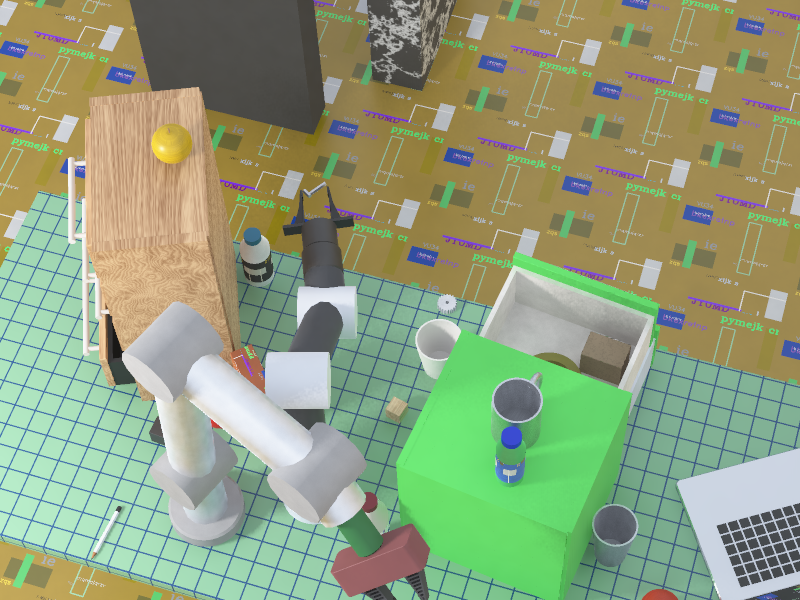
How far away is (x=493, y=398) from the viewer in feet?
8.598

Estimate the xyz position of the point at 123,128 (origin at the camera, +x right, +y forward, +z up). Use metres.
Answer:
(-0.430, 2.767, 0.266)

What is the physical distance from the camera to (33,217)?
10.737ft

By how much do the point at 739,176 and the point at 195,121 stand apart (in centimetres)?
169.2

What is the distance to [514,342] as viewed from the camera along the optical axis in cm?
293.2

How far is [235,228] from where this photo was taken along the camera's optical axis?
4032 mm

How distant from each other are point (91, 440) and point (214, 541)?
0.298 m

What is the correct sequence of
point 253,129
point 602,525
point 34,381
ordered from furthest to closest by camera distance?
point 253,129 > point 34,381 > point 602,525

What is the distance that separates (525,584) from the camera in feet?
9.352

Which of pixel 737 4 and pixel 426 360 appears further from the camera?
pixel 737 4

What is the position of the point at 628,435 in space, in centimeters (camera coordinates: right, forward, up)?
(38.7, 301.2, -22.9)

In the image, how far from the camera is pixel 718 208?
4020 mm

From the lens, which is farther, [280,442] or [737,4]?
[737,4]

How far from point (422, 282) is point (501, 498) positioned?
53.06 inches

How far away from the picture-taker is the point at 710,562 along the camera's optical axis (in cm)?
288.0

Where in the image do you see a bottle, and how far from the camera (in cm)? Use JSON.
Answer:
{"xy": [510, 457], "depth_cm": 256.9}

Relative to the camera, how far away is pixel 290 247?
400.2 cm

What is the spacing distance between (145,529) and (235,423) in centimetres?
60.2
